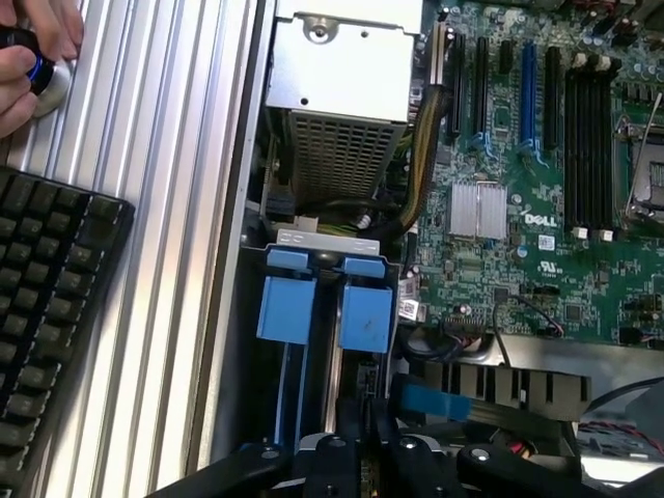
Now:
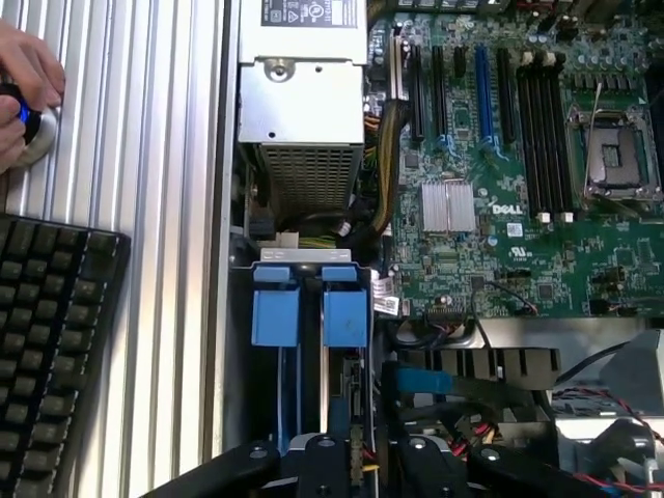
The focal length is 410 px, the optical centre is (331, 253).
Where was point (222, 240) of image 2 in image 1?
[236, 215]
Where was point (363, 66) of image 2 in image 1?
[415, 37]
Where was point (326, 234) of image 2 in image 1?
[346, 225]
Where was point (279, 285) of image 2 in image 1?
[293, 273]
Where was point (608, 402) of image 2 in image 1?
[635, 441]
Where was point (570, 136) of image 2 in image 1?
[616, 149]
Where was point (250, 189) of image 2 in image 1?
[272, 162]
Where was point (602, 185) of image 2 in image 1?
[646, 204]
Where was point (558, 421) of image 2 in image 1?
[584, 458]
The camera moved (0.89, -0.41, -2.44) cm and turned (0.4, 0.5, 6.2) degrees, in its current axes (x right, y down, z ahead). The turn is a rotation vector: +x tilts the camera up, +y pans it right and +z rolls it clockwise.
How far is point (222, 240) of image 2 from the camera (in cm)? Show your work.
Match in image 1: (236, 215)
Lens distortion: small
Without the rotation = (236, 215) rotated by (-0.4, -0.5, -6.2) degrees = (229, 228)
Shift in y = 228 - 240 = -12 px
Pixels from centre = 228 - 253 = -25 px
Depth = (focal length * move down - pixels from centre * move ahead) / shift = (410 * (-0.41) - (-25) * (-2.44)) / (-12) = (-168.1 - 61) / (-12) = -229.1 / (-12) = 19.1 cm
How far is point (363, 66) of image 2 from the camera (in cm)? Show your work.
Match in image 1: (415, 37)
Lens distortion: small
Without the rotation = (415, 37) rotated by (-0.4, -0.5, -6.2) degrees = (387, 33)
Shift in y = 33 - 66 = -33 px
Pixels from centre = 33 - 253 = -220 px
Depth = (focal length * move down - pixels from centre * move ahead) / shift = (410 * (-0.41) - (-220) * (-2.44)) / (-33) = (-168.1 - 536.8) / (-33) = -704.9 / (-33) = 21.4 cm
